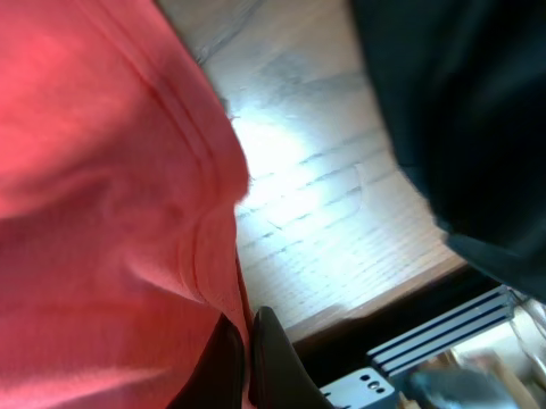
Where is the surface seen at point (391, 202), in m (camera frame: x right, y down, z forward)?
(0.063, -0.001, 0.201)

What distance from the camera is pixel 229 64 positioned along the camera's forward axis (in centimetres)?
13.2

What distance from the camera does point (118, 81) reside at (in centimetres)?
12.5

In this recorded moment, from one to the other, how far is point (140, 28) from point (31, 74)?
3.9cm

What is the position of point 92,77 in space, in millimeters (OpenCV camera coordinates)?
(-62, -43, 121)

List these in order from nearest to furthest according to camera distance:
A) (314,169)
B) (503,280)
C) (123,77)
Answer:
(123,77) < (314,169) < (503,280)

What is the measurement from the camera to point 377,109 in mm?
161

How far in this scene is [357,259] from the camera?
0.741ft

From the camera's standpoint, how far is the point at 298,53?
0.448 feet

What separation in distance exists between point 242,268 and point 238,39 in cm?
12.1

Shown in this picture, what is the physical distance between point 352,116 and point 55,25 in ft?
0.376

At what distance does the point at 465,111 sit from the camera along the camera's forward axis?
14.3 centimetres

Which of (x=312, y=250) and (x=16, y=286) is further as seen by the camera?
(x=312, y=250)

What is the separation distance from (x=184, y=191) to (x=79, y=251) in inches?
2.31

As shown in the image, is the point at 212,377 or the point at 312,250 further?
the point at 312,250

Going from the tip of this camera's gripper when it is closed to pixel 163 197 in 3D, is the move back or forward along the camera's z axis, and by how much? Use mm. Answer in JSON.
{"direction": "forward", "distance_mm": 60}

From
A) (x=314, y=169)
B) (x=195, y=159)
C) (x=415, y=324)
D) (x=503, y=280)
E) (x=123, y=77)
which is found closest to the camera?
(x=123, y=77)

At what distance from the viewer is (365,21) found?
0.421ft

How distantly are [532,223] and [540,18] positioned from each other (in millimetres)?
67

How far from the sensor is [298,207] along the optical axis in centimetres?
18.6

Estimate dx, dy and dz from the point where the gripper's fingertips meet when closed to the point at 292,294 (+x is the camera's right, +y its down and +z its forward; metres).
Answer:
(0.019, 0.022, 0.137)

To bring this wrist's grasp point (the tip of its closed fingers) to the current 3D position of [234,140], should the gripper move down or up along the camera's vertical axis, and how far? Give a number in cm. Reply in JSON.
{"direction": "up", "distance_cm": 6.1}

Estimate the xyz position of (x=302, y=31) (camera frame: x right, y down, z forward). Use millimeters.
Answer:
(10, -62, 132)

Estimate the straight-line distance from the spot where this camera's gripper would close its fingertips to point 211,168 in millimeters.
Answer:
80

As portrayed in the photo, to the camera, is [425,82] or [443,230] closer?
[425,82]

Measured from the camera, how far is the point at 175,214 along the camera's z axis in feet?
0.530
